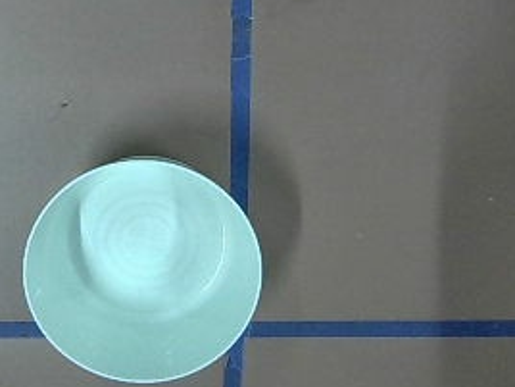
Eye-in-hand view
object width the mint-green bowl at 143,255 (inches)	4.6
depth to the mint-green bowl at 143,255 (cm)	48.1
